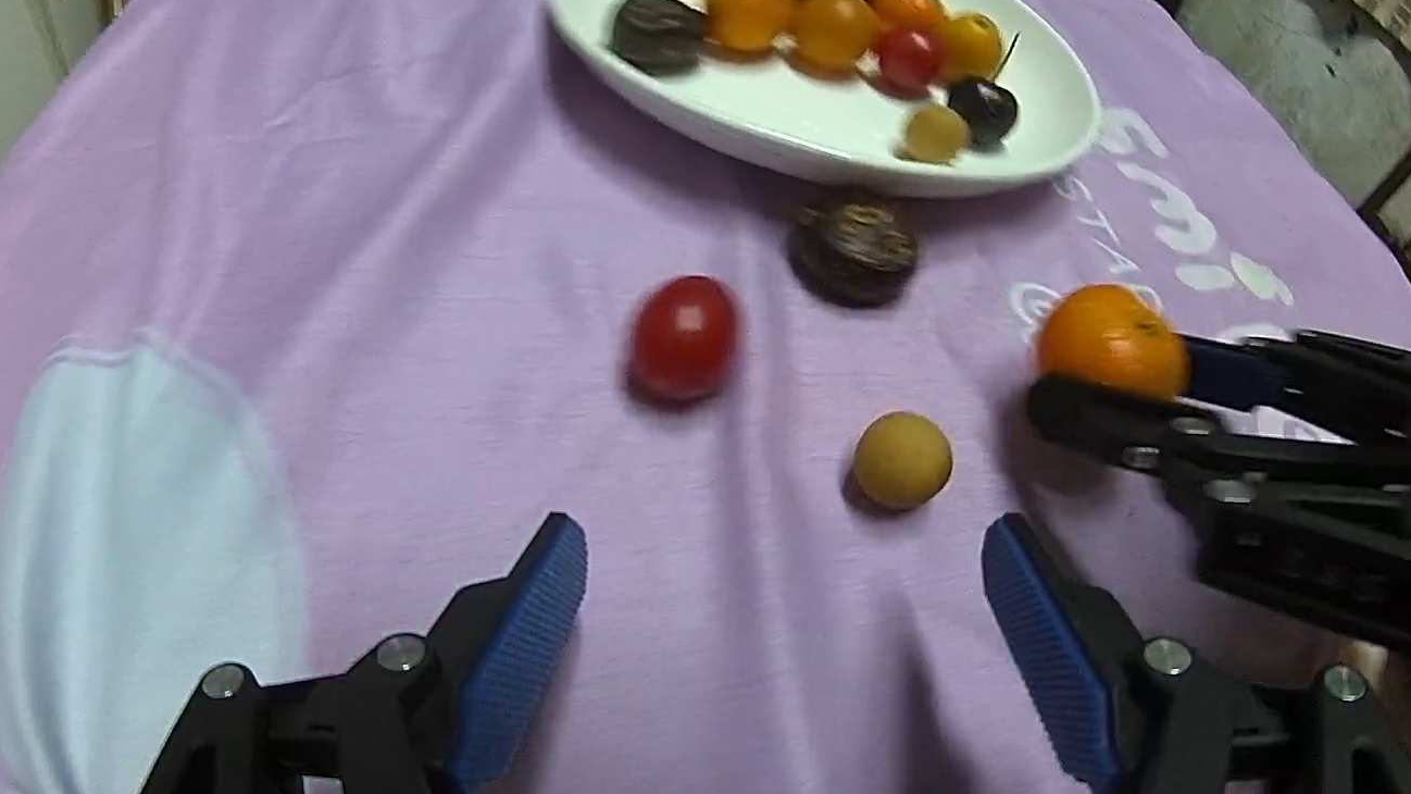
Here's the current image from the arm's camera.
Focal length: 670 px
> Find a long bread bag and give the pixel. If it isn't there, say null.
null
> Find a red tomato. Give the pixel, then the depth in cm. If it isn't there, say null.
<682, 338>, 15.7cm
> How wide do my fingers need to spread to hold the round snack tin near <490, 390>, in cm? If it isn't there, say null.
null
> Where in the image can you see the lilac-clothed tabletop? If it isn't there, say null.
<348, 264>
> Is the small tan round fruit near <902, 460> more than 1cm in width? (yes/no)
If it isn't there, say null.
Yes.
